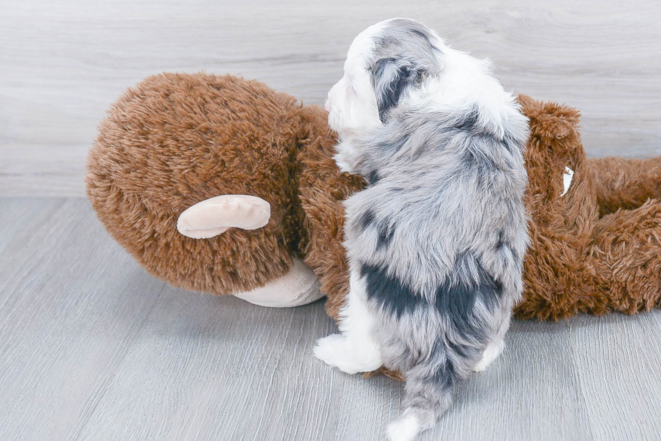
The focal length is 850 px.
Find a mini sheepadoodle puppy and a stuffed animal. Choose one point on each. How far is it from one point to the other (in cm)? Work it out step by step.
Mini sheepadoodle puppy: at (425, 214), depth ≈ 54.3 cm
Stuffed animal: at (584, 212), depth ≈ 64.7 cm
Offset across the image ≈ 12.0 cm
Depth offset = 64.7 - 54.3 = 10.4 cm
Straight-line distance = √(offset across the image² + depth offset²) = √(12.0² + 10.4²) = 15.9 cm
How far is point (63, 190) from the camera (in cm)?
83.1
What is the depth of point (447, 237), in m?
0.542
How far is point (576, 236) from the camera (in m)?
0.633
